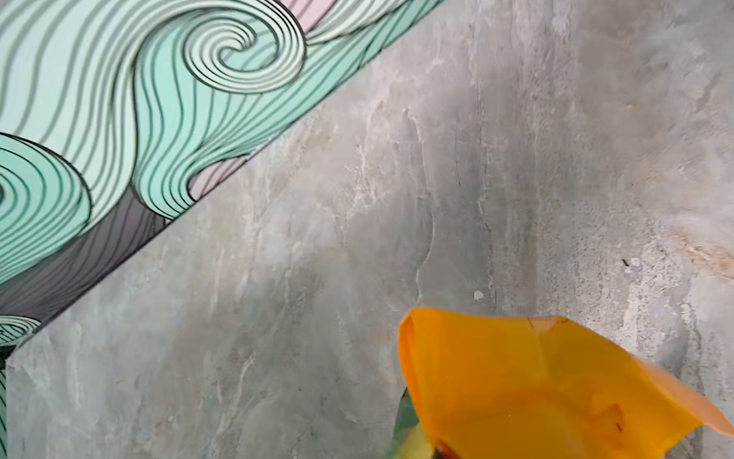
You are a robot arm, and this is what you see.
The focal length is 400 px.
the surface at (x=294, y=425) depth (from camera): 0.428 m
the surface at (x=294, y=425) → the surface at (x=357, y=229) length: 0.188 m
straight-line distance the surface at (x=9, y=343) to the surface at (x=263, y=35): 0.723 m
